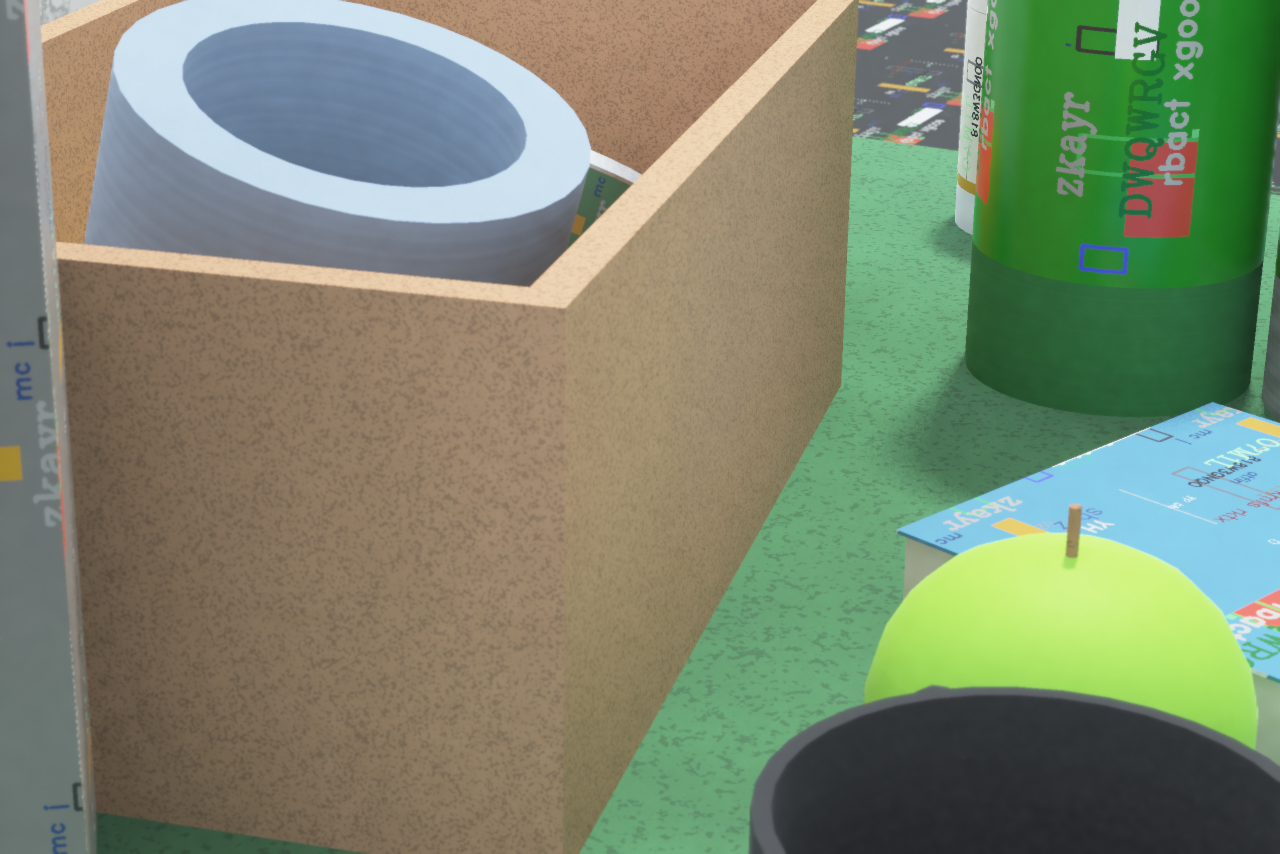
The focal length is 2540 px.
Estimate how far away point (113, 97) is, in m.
0.534
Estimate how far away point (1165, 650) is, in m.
0.466
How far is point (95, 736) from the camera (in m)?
0.520
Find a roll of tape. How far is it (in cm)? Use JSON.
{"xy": [338, 123], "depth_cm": 59.7}
